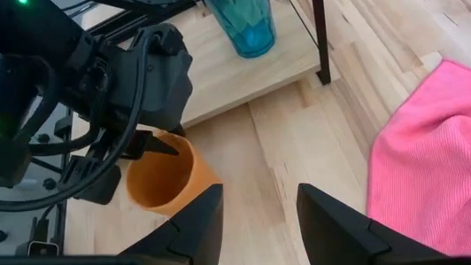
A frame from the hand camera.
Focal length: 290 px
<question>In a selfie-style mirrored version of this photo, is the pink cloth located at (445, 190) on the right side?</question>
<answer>No.</answer>
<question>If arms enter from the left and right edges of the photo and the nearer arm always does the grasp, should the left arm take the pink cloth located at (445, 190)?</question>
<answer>No.</answer>
